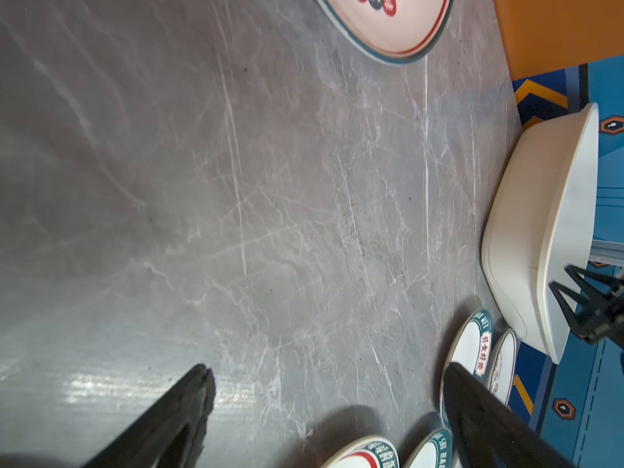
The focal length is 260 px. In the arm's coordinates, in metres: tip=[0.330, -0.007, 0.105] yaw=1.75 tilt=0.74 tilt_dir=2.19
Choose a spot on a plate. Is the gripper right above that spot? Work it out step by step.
Plate: at (393, 29)
Going straight down, the gripper lands at: (228, 295)
Error right in the picture ≈ 0.141 m
Error up in the picture ≈ 0.180 m
Picture right, in the arm's axes = (cos(yaw), sin(yaw)) = (cos(1.75), sin(1.75)) = (-0.178, 0.984)
Picture up, in the arm's axes = (-sin(yaw), cos(yaw)) = (-0.984, -0.178)
Move = error right × picture right + error up × picture up = 0.141 × (-0.178, 0.984) + 0.180 × (-0.984, -0.178) = (-0.202, 0.107) m
New position = tip + move = (0.330, -0.007) + (-0.202, 0.107) = (0.128, 0.100) m
Distance to move = √((-0.202)² + 0.107²) = 0.229 m
Lined up (within 0.02 m)? 0.229 ≥ 0.02, so no
